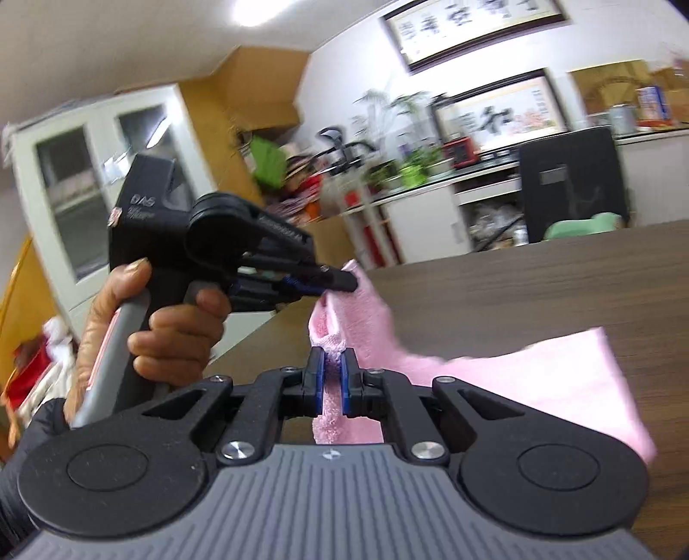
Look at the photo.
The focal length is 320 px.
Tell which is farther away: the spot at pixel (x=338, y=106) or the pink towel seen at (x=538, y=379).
The spot at pixel (x=338, y=106)

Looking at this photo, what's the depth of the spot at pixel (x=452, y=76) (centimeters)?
161.0 cm

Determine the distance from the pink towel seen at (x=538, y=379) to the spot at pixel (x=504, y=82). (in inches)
76.7 in

